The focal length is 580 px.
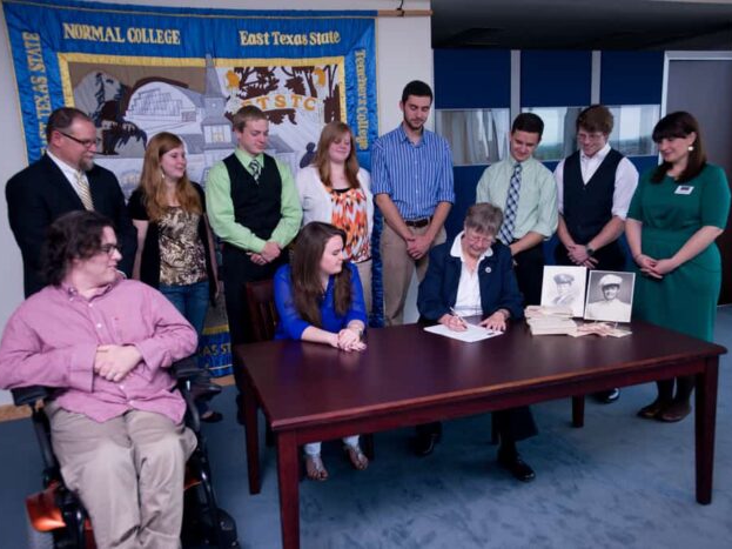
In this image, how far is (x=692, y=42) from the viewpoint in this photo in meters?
6.53

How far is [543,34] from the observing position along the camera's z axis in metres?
6.06

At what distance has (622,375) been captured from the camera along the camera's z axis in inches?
78.8

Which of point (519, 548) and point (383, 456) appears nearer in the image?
point (519, 548)

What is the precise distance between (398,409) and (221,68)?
2730 mm

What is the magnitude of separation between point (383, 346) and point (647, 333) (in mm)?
1073

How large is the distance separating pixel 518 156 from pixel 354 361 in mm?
1743

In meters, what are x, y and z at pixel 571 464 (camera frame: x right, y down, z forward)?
(0.96, 0.88, 2.67)

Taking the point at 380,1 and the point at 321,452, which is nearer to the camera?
the point at 321,452

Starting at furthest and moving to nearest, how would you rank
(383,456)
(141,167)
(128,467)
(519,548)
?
1. (141,167)
2. (383,456)
3. (519,548)
4. (128,467)

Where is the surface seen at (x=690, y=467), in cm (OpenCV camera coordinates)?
(148, 88, 261)

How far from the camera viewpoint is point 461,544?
2137 millimetres

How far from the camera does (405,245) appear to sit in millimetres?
3397

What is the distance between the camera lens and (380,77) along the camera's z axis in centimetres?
395

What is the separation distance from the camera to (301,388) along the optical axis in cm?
183

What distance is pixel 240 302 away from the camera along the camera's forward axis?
310 cm

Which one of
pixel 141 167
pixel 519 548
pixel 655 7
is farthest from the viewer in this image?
pixel 655 7

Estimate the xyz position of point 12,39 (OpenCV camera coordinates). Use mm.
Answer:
(-1901, -1264, 3137)

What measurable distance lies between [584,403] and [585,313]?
39.5 inches

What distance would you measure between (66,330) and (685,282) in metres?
2.75

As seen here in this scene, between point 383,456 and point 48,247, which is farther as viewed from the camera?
point 383,456

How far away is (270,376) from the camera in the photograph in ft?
6.38

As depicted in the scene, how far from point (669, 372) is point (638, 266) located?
3.63ft
